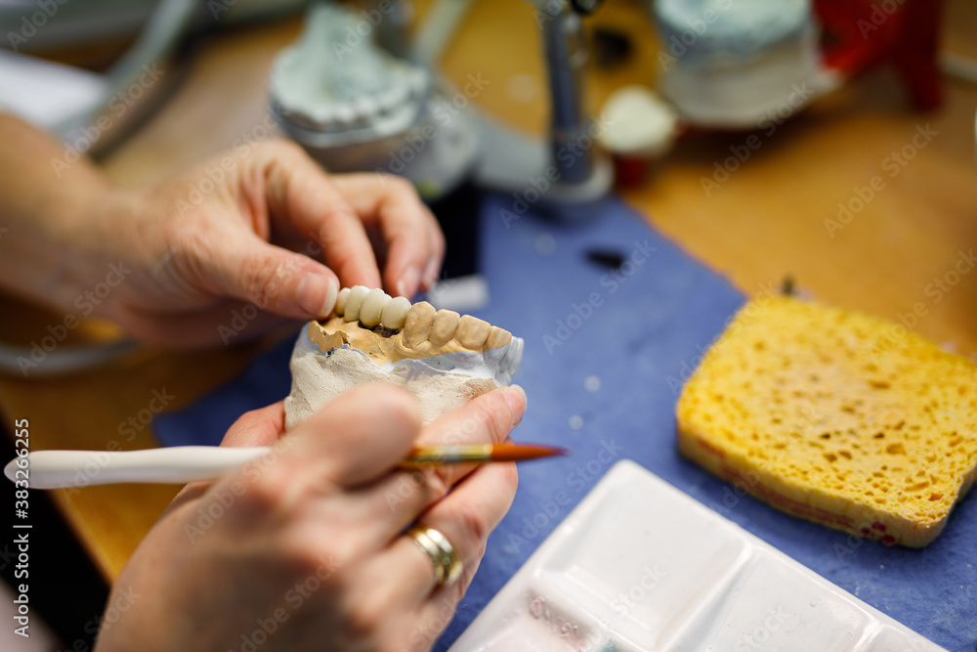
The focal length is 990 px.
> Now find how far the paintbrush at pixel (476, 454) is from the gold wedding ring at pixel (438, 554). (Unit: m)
approximately 0.028 meters
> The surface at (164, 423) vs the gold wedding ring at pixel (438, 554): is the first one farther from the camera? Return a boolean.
true
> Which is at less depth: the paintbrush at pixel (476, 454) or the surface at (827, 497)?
the paintbrush at pixel (476, 454)
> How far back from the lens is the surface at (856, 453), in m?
approximately 0.314 meters
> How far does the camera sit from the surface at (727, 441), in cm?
approximately 32.3 centimeters
